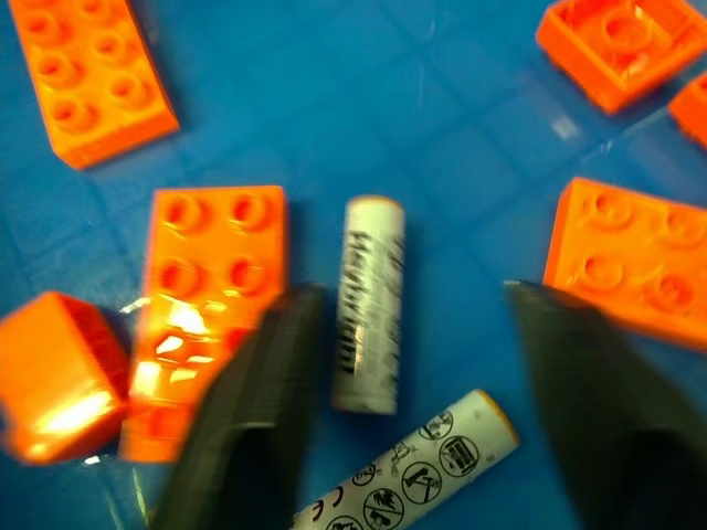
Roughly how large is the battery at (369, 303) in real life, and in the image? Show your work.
Actual span ~ 5.1 cm
Opposite edges: (363, 412), (376, 195)
Apparent span = sqrt((376 - 363)**2 + (412 - 195)**2) = 217 px
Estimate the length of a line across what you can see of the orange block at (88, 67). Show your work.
Actual span ~ 3.2 cm
Opposite edges: (34, 89), (145, 46)
Apparent span = sqrt((145 - 34)**2 + (89 - 46)**2) = 119 px
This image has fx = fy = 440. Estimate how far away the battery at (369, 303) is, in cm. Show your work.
Distance = focal length * actual span / apparent span = 440 * 5.1 / 217 = 10.3 cm
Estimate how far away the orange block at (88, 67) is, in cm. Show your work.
Distance = focal length * actual span / apparent span = 440 * 3.2 / 119 = 11.8 cm
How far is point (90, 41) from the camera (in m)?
0.124
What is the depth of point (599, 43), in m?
0.116
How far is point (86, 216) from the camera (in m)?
0.116
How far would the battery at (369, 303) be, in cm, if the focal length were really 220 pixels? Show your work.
Distance = focal length * actual span / apparent span = 220 * 5.1 / 217 = 5.2 cm
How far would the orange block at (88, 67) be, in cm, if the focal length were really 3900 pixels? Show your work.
Distance = focal length * actual span / apparent span = 3900 * 3.2 / 119 = 104.9 cm
